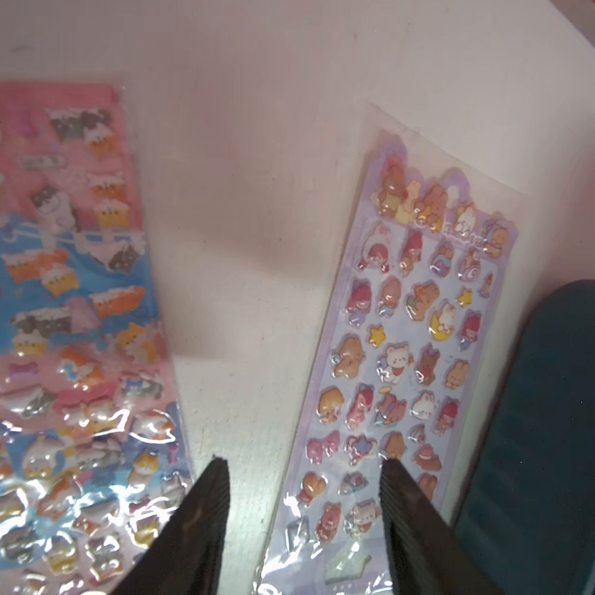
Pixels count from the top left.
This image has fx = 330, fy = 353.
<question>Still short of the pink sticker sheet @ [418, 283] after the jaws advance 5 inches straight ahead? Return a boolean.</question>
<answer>False</answer>
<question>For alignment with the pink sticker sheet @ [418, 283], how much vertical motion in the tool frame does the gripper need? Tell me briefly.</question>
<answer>Target offset 0.9 inches up.</answer>
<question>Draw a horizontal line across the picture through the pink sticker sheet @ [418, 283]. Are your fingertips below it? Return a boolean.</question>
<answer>True.</answer>
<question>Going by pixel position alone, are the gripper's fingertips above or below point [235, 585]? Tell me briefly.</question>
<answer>In the photo, the gripper's fingertips are above point [235, 585].</answer>
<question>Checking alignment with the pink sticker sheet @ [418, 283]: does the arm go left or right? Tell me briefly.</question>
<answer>Should be right.</answer>
